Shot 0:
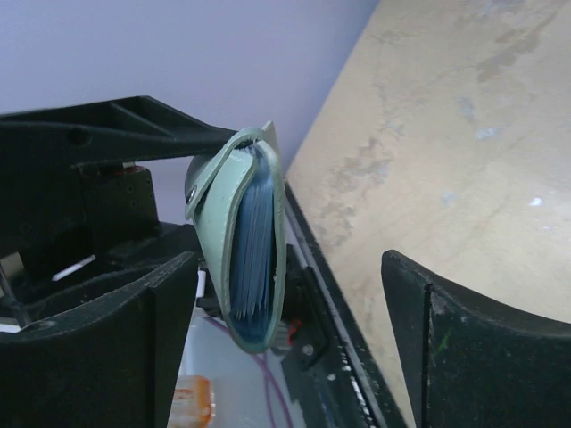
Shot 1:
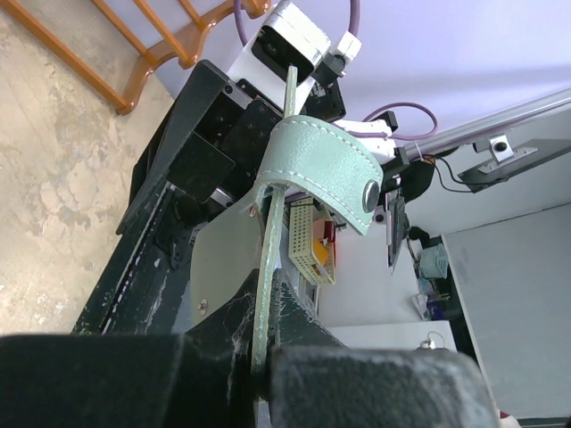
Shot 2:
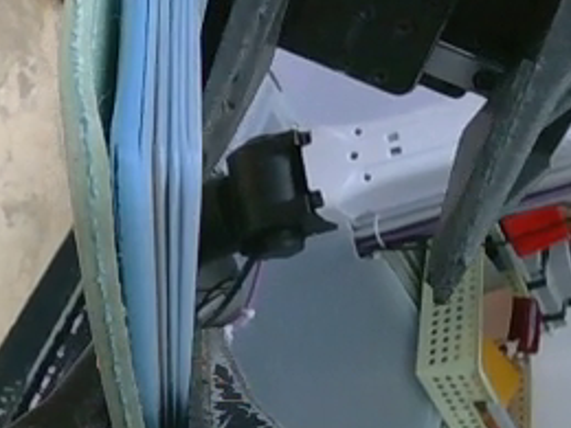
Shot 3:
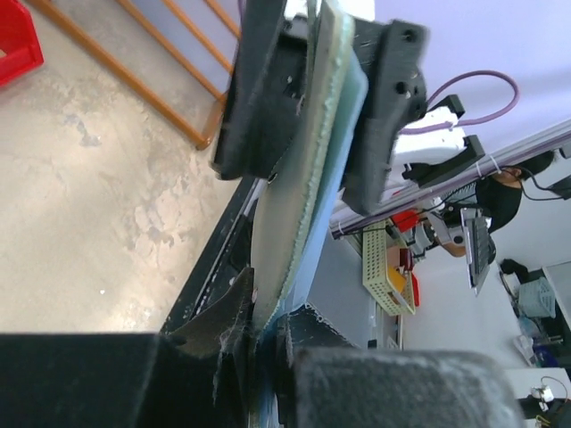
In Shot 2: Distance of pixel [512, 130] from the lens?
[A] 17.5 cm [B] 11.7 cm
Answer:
[A] 17.5 cm
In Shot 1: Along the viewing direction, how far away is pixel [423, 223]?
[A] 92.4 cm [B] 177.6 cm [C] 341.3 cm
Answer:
[C] 341.3 cm
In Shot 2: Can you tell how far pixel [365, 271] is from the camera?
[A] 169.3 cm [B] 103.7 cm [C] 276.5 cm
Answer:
[B] 103.7 cm
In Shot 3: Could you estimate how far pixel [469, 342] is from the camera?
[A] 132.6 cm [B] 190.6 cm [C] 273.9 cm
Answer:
[C] 273.9 cm
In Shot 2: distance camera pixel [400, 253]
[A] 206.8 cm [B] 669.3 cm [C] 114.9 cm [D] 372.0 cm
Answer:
[C] 114.9 cm
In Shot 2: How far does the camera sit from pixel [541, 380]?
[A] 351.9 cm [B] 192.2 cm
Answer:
[A] 351.9 cm
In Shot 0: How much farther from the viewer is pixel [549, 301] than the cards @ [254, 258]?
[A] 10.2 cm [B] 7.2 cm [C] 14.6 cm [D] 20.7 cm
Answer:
[A] 10.2 cm
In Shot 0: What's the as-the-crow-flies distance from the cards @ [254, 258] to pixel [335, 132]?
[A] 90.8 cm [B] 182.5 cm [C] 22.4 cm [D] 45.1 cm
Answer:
[D] 45.1 cm
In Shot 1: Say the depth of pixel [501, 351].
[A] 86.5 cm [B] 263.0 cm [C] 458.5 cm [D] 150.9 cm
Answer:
[B] 263.0 cm
